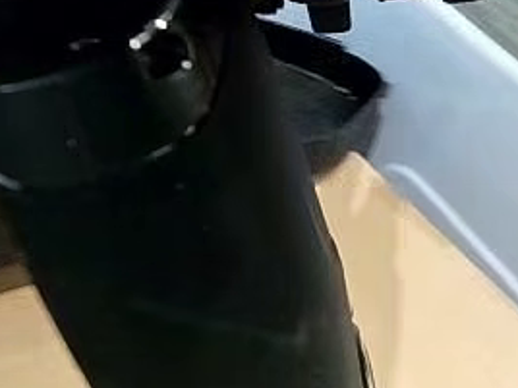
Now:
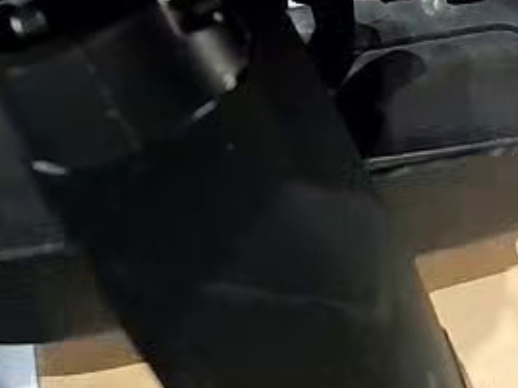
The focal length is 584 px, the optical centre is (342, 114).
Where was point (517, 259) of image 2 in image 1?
hidden
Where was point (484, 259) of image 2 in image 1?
hidden
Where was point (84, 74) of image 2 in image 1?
on the gripper
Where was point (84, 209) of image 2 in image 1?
on the gripper
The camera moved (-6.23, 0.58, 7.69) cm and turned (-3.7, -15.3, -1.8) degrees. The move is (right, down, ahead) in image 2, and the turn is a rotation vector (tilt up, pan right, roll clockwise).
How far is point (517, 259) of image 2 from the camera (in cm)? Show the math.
In image 1: hidden, so can't triangulate
Depth by eye ≈ 14.1 cm
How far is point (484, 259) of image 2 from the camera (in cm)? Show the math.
In image 1: hidden, so can't triangulate
Depth by eye ≈ 13.8 cm
